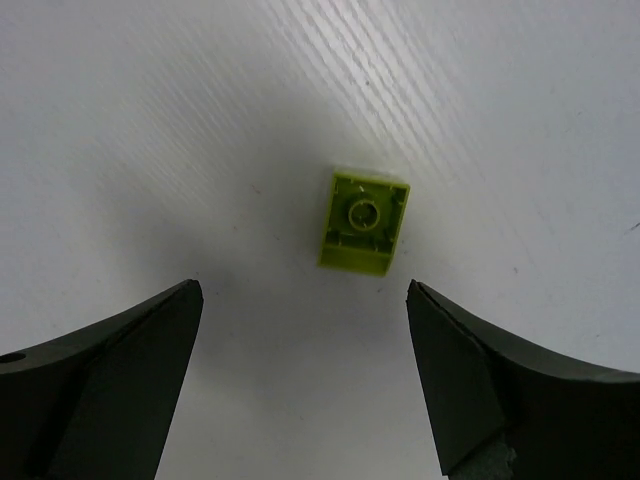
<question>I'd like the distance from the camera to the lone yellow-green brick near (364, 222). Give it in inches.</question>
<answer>6.6 inches.</answer>
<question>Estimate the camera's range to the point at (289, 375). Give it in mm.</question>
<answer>216 millimetres.</answer>
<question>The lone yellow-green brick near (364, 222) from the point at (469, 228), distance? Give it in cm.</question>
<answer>5.6 centimetres.</answer>
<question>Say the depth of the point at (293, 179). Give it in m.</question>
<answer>0.180 metres.</answer>
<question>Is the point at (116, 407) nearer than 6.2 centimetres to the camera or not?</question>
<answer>No.</answer>
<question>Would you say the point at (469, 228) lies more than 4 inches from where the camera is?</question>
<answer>Yes.</answer>
